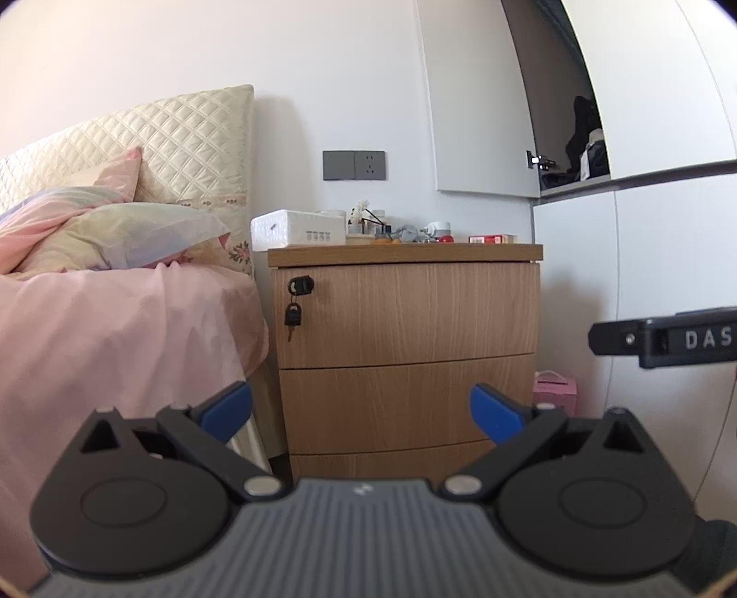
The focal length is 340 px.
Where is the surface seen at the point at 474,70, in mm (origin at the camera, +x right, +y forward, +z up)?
(347, 861, 759)

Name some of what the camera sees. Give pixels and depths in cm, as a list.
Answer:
- bed (115,331): 19.9 cm
- bedside cabinet (408,350): 48.2 cm

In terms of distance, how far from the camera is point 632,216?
56.5 centimetres

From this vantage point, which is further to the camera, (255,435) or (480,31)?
(480,31)

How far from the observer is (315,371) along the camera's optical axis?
1.569ft

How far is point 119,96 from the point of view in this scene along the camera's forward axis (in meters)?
0.72

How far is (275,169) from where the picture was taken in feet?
2.80

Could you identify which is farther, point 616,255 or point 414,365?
point 616,255

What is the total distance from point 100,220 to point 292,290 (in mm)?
300

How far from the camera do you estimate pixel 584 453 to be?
62mm

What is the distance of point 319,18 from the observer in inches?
31.15

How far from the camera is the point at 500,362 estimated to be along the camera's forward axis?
0.49 metres

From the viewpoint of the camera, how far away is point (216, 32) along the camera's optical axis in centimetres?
74.7

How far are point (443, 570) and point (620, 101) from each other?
88.8 cm

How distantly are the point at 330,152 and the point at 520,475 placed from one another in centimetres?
94.1

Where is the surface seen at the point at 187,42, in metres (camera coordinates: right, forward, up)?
(-0.579, 0.735, 0.857)

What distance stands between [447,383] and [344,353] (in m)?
0.16

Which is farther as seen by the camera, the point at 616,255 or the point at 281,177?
the point at 281,177
